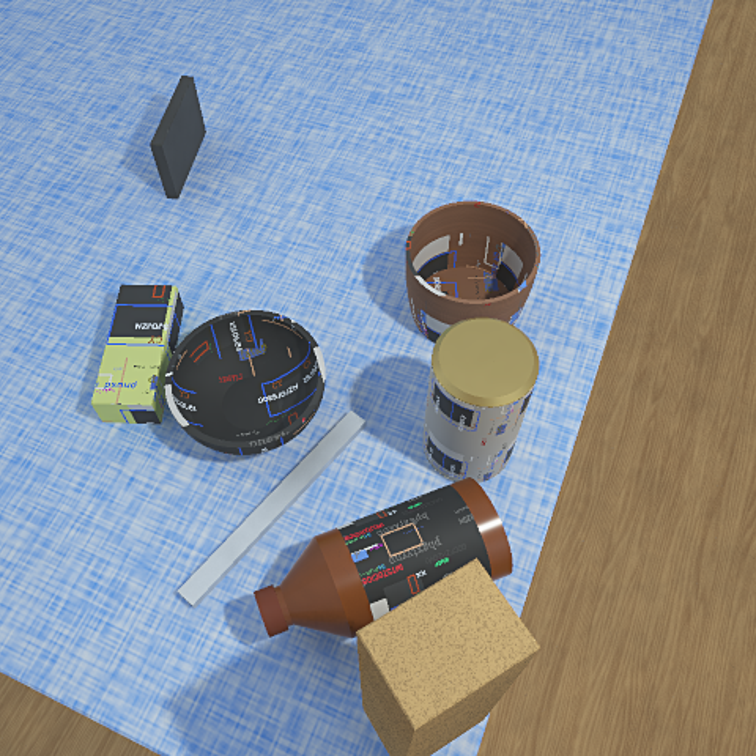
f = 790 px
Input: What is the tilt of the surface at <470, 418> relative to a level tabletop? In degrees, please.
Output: about 90°
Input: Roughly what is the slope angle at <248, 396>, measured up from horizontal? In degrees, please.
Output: about 0°
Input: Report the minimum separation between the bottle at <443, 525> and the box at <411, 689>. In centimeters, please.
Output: about 2.6 cm
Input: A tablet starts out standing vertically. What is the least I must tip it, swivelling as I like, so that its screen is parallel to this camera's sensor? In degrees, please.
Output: about 59°
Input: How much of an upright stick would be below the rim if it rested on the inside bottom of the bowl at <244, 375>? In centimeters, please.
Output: about 4.2 cm
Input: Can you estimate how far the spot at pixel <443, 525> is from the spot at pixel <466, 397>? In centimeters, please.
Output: about 8.1 cm
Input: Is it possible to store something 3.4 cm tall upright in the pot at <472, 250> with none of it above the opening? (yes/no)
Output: yes
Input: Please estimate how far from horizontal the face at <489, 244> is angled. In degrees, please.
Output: about 84°
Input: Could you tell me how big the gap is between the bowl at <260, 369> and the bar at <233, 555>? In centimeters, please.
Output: about 1.7 cm
